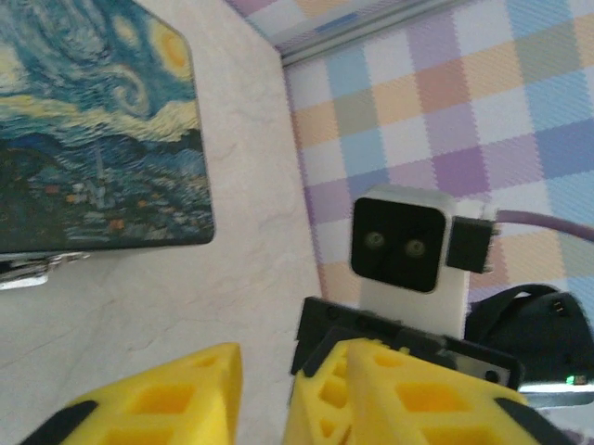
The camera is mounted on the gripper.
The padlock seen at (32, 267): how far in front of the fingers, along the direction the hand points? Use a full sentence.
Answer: The forward distance from the fingertips along the approach axis to the padlock seen at (32, 267) is 0.097 m.
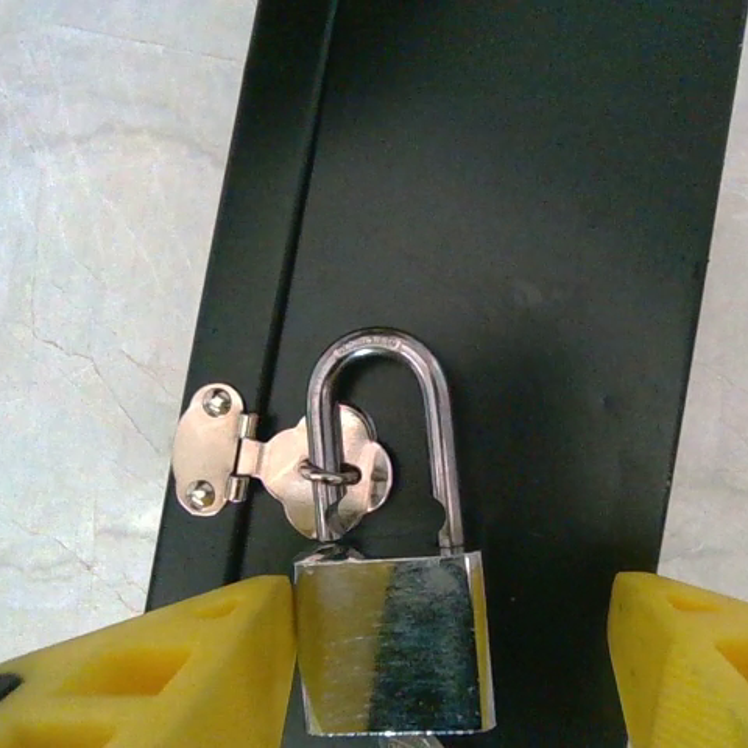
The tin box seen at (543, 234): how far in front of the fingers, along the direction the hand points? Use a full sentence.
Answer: The forward distance from the fingertips along the approach axis to the tin box seen at (543, 234) is 0.041 m.
